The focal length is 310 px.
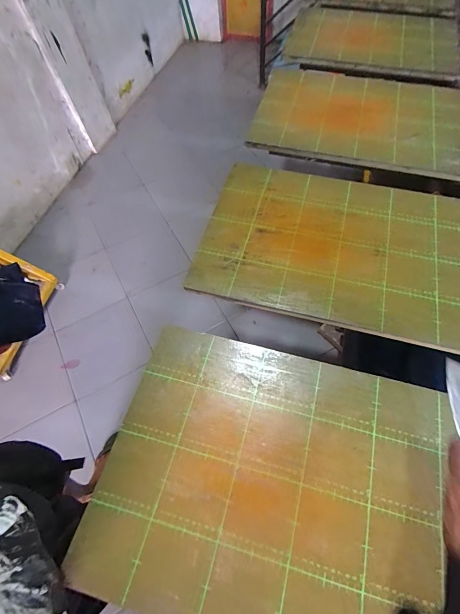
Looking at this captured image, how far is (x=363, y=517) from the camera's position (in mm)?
445

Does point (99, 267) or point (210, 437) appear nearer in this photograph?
point (210, 437)

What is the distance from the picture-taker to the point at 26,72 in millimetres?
1621

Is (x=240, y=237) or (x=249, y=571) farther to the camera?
(x=240, y=237)

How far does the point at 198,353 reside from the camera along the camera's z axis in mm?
575

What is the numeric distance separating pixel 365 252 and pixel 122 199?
5.832 ft

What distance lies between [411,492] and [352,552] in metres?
0.12

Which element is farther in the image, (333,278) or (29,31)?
(29,31)

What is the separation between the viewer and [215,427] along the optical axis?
51.7 cm

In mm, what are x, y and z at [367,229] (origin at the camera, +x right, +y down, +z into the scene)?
(314, -177, 686)

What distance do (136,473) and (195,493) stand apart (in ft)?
0.33

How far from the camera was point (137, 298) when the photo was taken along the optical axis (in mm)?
1714

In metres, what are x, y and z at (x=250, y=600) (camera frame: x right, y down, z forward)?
(0.028, 0.385, 0.409)

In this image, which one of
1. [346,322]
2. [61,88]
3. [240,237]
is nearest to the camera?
[346,322]

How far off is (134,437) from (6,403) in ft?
4.14

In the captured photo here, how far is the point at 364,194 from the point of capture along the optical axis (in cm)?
72.7

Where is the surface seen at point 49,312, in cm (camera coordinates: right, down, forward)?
(-96.1, 2.9, 171.8)

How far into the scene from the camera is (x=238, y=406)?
1.747ft

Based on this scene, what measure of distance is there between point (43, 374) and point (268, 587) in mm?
1465

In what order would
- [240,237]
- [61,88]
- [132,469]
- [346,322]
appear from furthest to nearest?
[61,88]
[240,237]
[346,322]
[132,469]

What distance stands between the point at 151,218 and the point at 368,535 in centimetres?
183.3

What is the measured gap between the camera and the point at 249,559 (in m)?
0.43

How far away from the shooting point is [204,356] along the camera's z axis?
57.2 centimetres
